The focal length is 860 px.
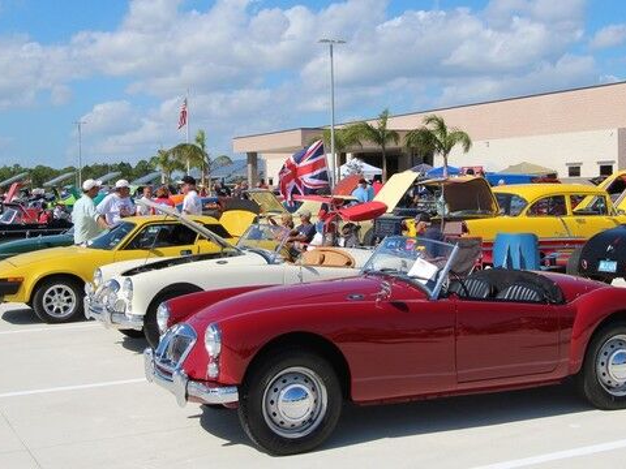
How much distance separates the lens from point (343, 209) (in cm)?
1364

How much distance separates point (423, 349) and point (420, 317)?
21 cm

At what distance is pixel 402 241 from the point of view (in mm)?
6502

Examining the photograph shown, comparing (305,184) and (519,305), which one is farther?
(305,184)

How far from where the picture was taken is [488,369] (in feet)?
19.1

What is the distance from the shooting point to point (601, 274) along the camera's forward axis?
38.1ft

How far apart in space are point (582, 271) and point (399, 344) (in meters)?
7.09

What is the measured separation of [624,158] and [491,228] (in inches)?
1177

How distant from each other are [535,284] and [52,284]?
22.1 ft

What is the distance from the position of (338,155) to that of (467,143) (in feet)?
38.9

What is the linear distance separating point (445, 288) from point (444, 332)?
1.15 ft

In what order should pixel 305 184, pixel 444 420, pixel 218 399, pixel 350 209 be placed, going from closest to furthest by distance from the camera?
pixel 218 399 < pixel 444 420 < pixel 350 209 < pixel 305 184

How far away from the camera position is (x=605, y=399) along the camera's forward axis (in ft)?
20.5

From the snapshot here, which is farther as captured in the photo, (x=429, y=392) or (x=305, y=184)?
(x=305, y=184)

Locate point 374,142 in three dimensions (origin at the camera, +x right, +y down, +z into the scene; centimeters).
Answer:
(381, -565, 5321)

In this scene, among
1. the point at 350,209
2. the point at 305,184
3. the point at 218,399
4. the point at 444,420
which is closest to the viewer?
the point at 218,399

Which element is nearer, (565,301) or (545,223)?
(565,301)

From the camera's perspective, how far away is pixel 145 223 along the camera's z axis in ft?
37.2

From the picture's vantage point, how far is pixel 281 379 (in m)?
5.30

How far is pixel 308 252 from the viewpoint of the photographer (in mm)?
9555

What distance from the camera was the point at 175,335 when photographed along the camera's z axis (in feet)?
18.9

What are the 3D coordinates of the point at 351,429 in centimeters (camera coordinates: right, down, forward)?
(26, 134, 594)

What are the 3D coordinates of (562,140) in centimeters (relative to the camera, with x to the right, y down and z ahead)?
(1293, -490, 4496)
